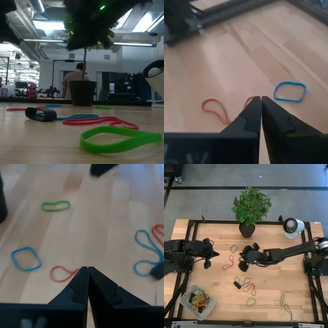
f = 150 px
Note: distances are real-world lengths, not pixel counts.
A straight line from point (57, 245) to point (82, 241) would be 2.2 inches long.
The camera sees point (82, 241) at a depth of 13.1 inches.
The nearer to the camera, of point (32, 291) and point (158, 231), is point (32, 291).
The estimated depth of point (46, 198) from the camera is 15.6 inches.
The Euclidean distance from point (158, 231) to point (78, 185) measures 9.9 inches.
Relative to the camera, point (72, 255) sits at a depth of 12.2 inches.
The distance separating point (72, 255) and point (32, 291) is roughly 4.1 inches.
